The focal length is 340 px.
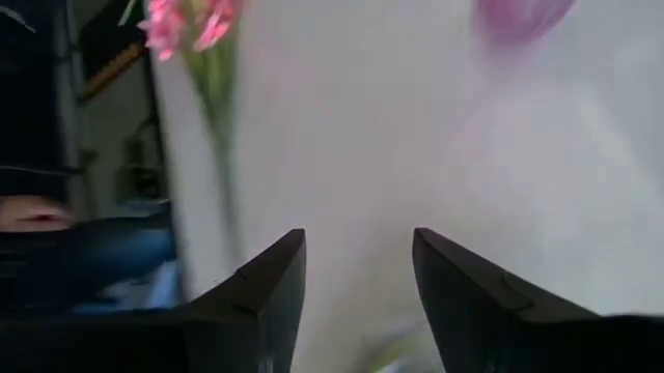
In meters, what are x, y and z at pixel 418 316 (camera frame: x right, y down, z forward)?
(0.065, 0.098, 0.247)

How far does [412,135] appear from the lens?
263 mm

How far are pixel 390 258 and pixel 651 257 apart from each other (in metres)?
0.15

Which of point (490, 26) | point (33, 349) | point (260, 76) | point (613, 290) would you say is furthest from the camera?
point (260, 76)

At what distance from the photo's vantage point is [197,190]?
0.37 meters

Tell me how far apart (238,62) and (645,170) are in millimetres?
350

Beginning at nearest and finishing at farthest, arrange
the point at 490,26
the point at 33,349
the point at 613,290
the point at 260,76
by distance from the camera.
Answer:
the point at 33,349
the point at 613,290
the point at 490,26
the point at 260,76

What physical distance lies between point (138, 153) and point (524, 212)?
14.88 inches

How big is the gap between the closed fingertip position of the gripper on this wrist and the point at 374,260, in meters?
0.17

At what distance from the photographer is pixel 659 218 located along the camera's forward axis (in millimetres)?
190

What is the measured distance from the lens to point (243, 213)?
33.6 cm

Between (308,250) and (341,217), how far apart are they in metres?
0.04

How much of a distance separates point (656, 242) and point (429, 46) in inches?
7.61

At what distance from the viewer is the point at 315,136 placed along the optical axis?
1.000 ft

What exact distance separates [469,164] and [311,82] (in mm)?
159

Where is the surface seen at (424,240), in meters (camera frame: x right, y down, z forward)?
(0.028, 0.017, 0.101)

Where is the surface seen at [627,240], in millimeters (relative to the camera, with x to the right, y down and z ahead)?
(174, 34, 196)

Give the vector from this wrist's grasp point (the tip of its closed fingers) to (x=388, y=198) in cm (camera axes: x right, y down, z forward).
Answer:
(3.5, -0.7, 15.8)

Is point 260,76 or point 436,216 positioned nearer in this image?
point 436,216

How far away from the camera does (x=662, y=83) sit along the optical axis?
19.4cm

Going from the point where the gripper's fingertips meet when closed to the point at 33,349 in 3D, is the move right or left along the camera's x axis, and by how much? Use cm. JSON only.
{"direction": "left", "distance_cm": 4.1}

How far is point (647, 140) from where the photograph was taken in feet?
0.64

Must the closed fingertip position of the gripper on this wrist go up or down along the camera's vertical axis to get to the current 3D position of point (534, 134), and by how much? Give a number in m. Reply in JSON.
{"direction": "up", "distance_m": 0.052}

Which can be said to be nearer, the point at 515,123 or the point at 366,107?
the point at 515,123

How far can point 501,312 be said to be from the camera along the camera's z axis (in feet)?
0.21

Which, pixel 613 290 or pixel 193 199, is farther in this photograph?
pixel 193 199

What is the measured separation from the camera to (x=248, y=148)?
0.34m
